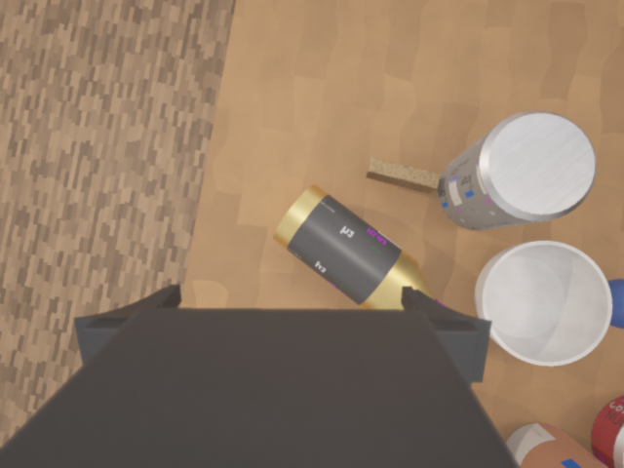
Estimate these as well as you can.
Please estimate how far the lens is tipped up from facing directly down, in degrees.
5

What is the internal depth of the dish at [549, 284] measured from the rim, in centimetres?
3.8

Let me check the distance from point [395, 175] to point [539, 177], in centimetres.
11.4

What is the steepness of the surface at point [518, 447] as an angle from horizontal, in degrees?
90

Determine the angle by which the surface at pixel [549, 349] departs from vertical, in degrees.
15

